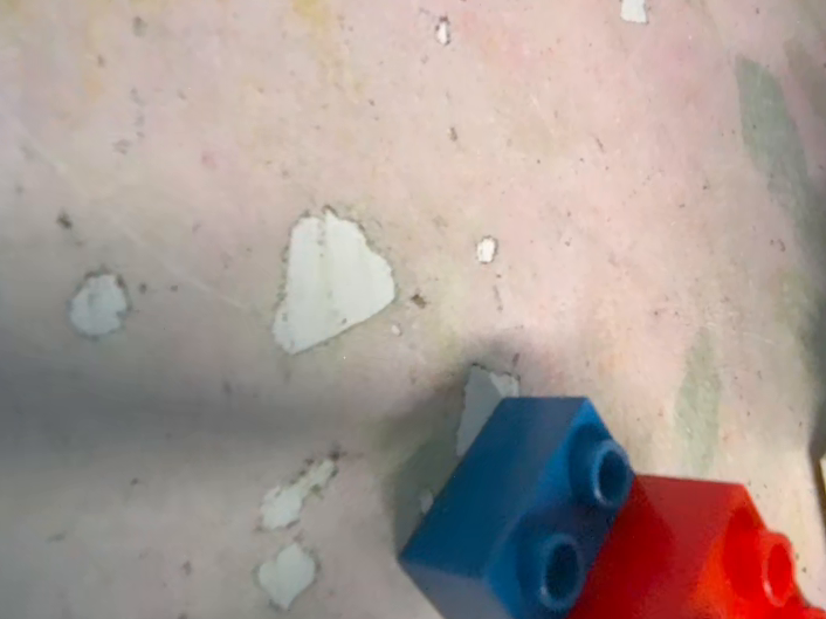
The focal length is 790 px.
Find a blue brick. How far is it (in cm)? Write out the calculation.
Pixel: (518, 521)
Edge pixels: (420, 522), (592, 560)
Span in pixels = sqrt((592 - 420)^2 + (560 - 522)^2) = 176 px
True span: about 2.5 cm
Distance = focal length * true span / span in pixels = 790 * 2.5 / 176 = 11.2 cm
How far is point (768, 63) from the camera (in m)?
0.212
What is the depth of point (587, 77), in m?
0.156
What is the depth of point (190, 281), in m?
0.097
